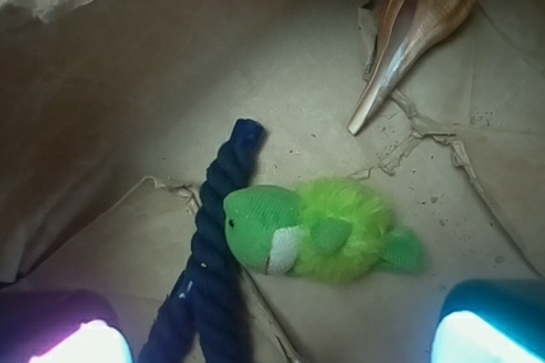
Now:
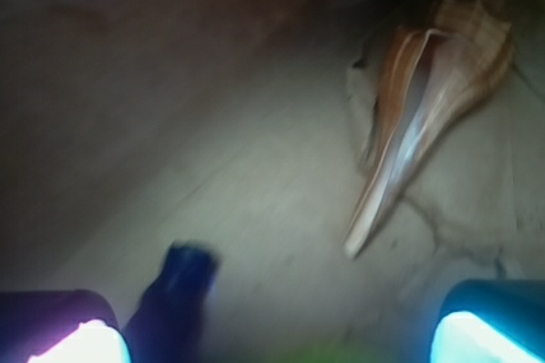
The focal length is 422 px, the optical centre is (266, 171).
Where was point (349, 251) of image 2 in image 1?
[351, 131]
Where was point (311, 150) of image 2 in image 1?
[332, 64]
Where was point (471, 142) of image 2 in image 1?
[445, 63]
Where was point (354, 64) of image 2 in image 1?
[363, 5]
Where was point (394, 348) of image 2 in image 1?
[375, 193]
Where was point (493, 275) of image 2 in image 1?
[448, 153]
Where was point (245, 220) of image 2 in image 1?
[285, 108]
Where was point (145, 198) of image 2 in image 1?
[222, 90]
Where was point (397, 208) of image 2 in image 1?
[388, 105]
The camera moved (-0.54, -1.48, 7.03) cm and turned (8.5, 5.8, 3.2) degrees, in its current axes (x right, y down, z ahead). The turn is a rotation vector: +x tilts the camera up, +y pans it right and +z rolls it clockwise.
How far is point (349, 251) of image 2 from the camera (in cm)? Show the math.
In image 1: (351, 131)
Lens distortion: small
With the camera's turn undone = (351, 131) rotated by (-8.5, -5.8, -3.2) degrees = (306, 190)
Shift in y = 190 - 251 = -61 px
Pixels from centre = 190 - 171 = 19 px
Depth = (focal length * move down - pixels from centre * move ahead) / shift = (422 * (-1.48) - 19 * 7.03) / (-61) = (-624.56 - 133.57) / (-61) = -758.13 / (-61) = 12.4 cm
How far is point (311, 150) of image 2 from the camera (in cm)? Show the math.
In image 1: (332, 64)
Lens distortion: small
With the camera's turn undone = (332, 64) rotated by (-8.5, -5.8, -3.2) degrees = (283, 127)
Shift in x = 283 - 311 = -28 px
Pixels from centre = 283 - 266 = 17 px
Depth = (focal length * move right - pixels from centre * move ahead) / shift = (422 * (-0.54) - 17 * 7.03) / (-28) = (-227.88 - 119.51) / (-28) = -347.39 / (-28) = 12.4 cm
